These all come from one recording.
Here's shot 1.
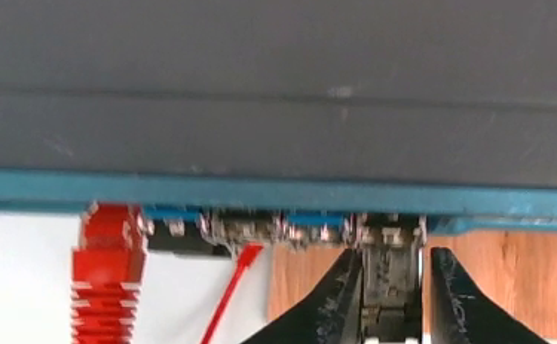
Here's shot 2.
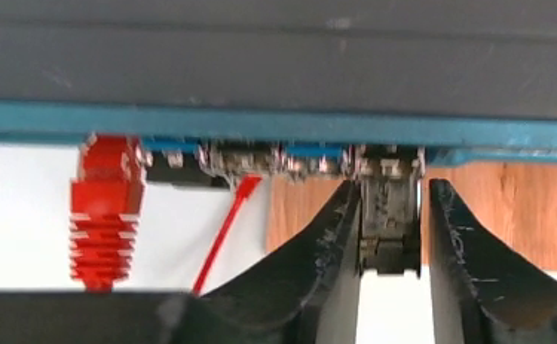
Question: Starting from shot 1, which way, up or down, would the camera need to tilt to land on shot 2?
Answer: Down.

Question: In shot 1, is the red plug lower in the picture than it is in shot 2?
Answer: Yes.

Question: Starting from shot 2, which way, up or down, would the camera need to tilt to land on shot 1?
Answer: Up.

